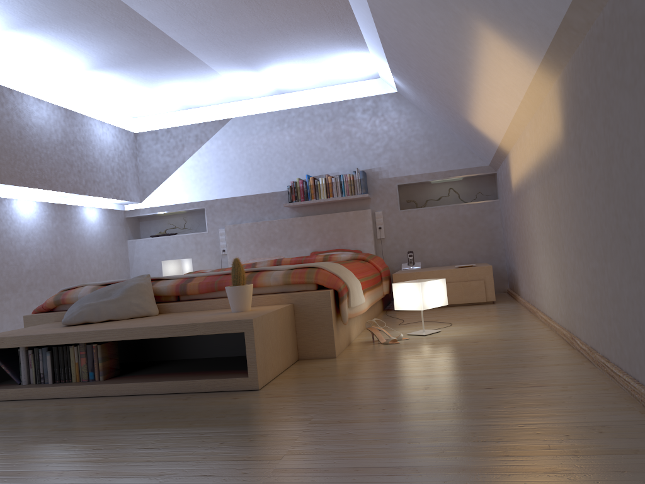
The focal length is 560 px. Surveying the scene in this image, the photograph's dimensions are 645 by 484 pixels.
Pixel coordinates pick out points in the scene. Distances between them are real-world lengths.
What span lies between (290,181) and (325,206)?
1.63 feet

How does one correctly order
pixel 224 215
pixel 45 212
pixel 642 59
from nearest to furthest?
pixel 642 59 < pixel 45 212 < pixel 224 215

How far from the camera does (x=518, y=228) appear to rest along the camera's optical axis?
444 centimetres

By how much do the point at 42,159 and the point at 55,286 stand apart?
1.21 meters

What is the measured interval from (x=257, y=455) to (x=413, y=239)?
449 cm

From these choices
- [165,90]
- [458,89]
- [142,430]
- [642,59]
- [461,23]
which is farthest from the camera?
[165,90]

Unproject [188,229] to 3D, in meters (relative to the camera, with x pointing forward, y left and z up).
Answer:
(6.62, 1.59, 0.15)

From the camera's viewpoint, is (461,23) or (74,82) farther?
(74,82)

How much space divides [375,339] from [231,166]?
3488mm

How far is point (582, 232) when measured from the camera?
233cm

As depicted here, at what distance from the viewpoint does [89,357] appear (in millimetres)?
2657

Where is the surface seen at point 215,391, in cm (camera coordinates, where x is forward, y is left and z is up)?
(243, 47, -65)

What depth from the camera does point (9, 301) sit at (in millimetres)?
4766

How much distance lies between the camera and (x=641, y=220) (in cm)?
161

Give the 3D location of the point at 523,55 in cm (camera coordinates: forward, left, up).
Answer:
(256, -92, 86)

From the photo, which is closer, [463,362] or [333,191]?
[463,362]

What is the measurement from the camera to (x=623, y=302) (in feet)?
6.10

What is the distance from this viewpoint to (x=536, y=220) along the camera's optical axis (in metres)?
3.48

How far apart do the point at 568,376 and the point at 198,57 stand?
159 inches

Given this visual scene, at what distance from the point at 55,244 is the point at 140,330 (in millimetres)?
3395

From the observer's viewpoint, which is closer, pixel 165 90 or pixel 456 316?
pixel 456 316

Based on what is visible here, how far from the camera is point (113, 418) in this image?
7.07ft

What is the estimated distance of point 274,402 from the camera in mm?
2159
